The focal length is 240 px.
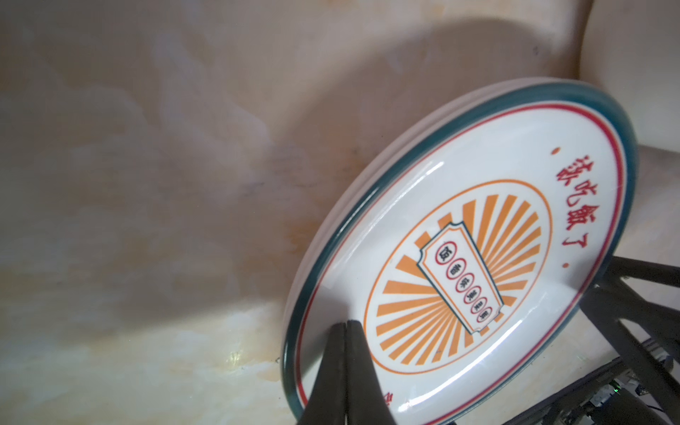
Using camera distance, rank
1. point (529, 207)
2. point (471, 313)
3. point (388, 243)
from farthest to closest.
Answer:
point (471, 313) → point (529, 207) → point (388, 243)

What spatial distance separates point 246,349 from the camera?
0.343 ft

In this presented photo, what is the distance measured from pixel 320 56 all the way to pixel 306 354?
3.75 inches

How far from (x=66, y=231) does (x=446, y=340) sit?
6.72 inches

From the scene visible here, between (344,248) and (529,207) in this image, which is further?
(529,207)

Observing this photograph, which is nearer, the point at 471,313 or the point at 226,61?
the point at 226,61

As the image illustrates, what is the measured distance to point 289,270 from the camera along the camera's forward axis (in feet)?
0.317

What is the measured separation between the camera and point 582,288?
141 mm

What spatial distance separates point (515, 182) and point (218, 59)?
0.117 meters

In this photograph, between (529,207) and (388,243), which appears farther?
(529,207)

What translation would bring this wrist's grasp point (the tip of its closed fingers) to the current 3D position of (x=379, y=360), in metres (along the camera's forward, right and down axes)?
(0.028, 0.020, 0.025)

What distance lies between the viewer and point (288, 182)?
8.2 centimetres

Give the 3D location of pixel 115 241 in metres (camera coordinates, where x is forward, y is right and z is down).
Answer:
(0.071, -0.068, 0.011)

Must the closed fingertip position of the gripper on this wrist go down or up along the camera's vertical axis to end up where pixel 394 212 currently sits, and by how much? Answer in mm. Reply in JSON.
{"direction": "up", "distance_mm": 48}

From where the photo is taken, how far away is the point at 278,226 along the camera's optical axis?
0.287 ft

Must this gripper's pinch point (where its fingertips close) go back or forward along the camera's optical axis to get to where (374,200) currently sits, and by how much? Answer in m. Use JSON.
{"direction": "back", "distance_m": 0.019}

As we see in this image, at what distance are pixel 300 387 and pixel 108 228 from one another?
8.3 cm

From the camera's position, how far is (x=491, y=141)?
0.083m

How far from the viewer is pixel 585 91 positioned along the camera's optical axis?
0.268ft

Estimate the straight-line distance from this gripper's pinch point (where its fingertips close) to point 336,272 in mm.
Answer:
31

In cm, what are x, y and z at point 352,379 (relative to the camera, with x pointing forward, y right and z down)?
(6.5, 0.3, 4.5)

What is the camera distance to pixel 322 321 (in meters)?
0.087

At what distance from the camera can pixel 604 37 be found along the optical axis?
0.294ft

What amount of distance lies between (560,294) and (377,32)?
17.5 centimetres

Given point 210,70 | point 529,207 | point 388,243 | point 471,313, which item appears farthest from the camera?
point 471,313

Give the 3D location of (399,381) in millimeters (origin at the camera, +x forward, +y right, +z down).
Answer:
(136, 33, 95)

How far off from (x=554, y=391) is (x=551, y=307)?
274 millimetres
